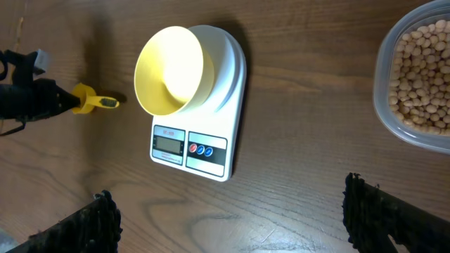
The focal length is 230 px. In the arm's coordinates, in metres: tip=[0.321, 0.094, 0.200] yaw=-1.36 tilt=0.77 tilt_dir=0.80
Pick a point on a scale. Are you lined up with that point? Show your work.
Scale: pixel (193, 143)
Going straight down, the gripper lands at: (305, 182)
Offset right in the image ≈ -0.153 m
Offset up in the image ≈ 0.053 m
Image right, in the arm's axes = (cos(yaw), sin(yaw)) = (cos(-1.36), sin(-1.36)) = (0.209, -0.978)
Image up, in the arm's axes = (-sin(yaw), cos(yaw)) = (0.978, 0.209)
Move = offset right × image right + offset up × image up = -0.153 × (0.209, -0.978) + 0.053 × (0.978, 0.209) = (0.020, 0.161) m
Goal = tip + move = (0.321, 0.094) + (0.020, 0.161) = (0.341, 0.255) m
Distance to move = √(0.020² + 0.161²) = 0.162 m
Lined up (within 0.02 m)? 0.162 ≥ 0.02, so no
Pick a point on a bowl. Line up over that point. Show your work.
Bowl: pixel (174, 71)
Going straight down, the gripper lands at: (305, 182)
Offset right in the image ≈ -0.170 m
Offset up in the image ≈ 0.159 m
Image right, in the arm's axes = (cos(yaw), sin(yaw)) = (cos(-1.36), sin(-1.36)) = (0.209, -0.978)
Image up, in the arm's axes = (-sin(yaw), cos(yaw)) = (0.978, 0.209)
Move = offset right × image right + offset up × image up = -0.170 × (0.209, -0.978) + 0.159 × (0.978, 0.209) = (0.120, 0.199) m
Goal = tip + move = (0.321, 0.094) + (0.120, 0.199) = (0.441, 0.293) m
Distance to move = √(0.120² + 0.199²) = 0.232 m
Lined up before moving (within 0.02 m)? 0.232 ≥ 0.02, so no
